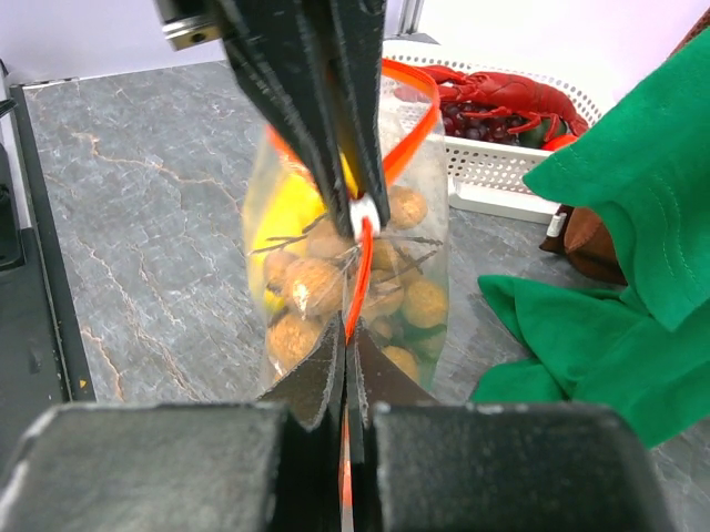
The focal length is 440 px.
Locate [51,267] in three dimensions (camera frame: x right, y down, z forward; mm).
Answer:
(-293, 0, 417)

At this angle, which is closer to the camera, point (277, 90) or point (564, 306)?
point (277, 90)

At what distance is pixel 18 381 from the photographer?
0.344 metres

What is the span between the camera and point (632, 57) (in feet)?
1.915

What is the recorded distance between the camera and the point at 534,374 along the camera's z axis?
387 mm

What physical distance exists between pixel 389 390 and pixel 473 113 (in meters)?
0.542

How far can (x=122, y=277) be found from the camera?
419mm

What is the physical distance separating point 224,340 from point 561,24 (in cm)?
66.5

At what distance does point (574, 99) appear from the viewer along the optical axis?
633mm

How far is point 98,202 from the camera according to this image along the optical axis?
0.475 meters

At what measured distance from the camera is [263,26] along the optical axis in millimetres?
112

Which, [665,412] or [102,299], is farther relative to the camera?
[102,299]

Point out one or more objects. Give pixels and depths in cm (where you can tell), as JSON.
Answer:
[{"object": "soft green cloth", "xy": [622, 223], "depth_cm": 20.1}, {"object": "smooth yellow fruit", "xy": [286, 212]}]

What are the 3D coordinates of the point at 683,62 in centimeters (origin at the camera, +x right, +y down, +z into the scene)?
(10.7, -6.6, 13.9)

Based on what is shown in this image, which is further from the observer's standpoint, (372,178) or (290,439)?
(372,178)

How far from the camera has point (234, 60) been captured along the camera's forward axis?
0.157 m

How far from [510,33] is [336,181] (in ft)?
2.432

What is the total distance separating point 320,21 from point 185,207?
40.9cm
